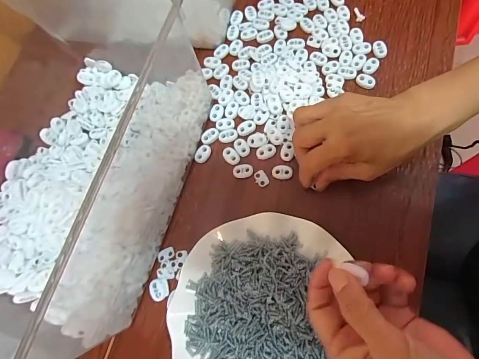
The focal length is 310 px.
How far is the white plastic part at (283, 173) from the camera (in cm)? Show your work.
Edge pixels: (271, 172), (293, 172)
True size ≈ 2.4 cm
Size in pixels = 293 − 271 = 22 px
Distance from the camera = focal length × true size ÷ size in pixels = 310 × 2.4 ÷ 22 = 33.8 cm
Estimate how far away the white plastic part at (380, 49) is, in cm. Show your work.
Edge pixels: (379, 40), (379, 58)
True size ≈ 2.2 cm
Size in pixels = 58 − 40 = 18 px
Distance from the camera = focal length × true size ÷ size in pixels = 310 × 2.2 ÷ 18 = 37.9 cm
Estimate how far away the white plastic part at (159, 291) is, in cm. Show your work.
Edge pixels: (159, 278), (159, 302)
True size ≈ 2.5 cm
Size in pixels = 302 − 278 = 24 px
Distance from the camera = focal length × true size ÷ size in pixels = 310 × 2.5 ÷ 24 = 32.3 cm
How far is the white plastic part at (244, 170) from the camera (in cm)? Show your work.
Edge pixels: (232, 171), (253, 171)
True size ≈ 2.3 cm
Size in pixels = 253 − 232 = 21 px
Distance from the camera = focal length × true size ÷ size in pixels = 310 × 2.3 ÷ 21 = 34.0 cm
